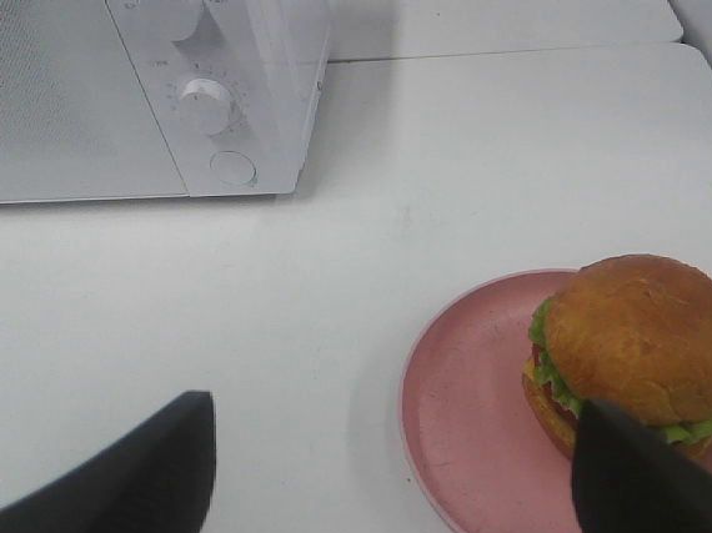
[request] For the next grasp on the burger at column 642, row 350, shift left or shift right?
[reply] Right.
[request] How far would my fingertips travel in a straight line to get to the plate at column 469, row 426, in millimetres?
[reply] About 276 millimetres.
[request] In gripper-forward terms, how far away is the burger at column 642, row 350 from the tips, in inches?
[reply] About 6.7 inches.
